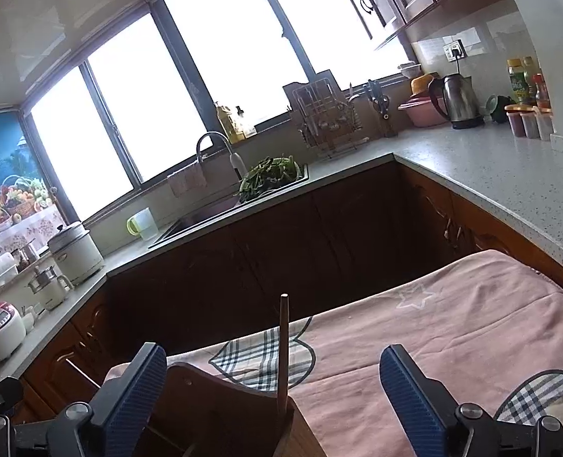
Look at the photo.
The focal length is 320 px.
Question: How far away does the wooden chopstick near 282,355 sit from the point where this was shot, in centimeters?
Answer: 17.0 cm

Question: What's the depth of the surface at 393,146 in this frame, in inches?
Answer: 48.9 in

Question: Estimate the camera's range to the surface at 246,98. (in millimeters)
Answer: 1828 mm

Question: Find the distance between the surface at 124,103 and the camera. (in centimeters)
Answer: 187.1 cm

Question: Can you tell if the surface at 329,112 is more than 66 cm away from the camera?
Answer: Yes

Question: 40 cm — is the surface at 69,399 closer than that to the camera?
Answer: No

